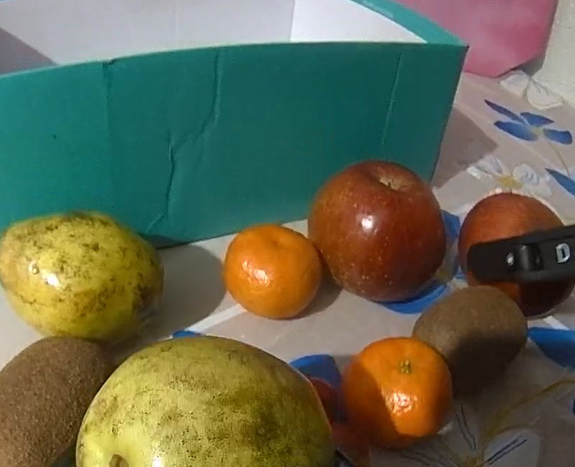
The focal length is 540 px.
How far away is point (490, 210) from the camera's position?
265 millimetres

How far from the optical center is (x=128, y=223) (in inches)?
9.84

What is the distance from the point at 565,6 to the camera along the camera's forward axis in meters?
0.546

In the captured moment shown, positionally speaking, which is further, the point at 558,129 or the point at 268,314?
the point at 558,129

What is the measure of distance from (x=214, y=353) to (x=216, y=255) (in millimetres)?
161

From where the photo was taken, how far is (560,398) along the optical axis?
9.31 inches

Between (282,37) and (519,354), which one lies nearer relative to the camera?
(519,354)

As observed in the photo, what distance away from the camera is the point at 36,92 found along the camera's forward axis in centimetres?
18.9

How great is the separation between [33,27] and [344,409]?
13.22 inches

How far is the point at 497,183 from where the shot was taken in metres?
0.389

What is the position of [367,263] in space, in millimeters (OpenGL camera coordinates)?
(36, -13, -243)

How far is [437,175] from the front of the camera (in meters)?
0.380

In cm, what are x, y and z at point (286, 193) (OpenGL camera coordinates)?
(-0.1, 2.1, -28.2)

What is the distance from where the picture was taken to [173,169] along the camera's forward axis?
0.794 ft

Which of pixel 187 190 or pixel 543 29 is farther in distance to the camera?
pixel 543 29

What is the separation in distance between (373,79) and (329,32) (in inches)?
7.14

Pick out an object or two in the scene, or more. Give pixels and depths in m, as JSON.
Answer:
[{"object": "pear", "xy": [205, 455], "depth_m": 0.099}, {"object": "teal box", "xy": [192, 133], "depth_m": 0.234}]

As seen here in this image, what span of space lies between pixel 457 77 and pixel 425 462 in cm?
20.9
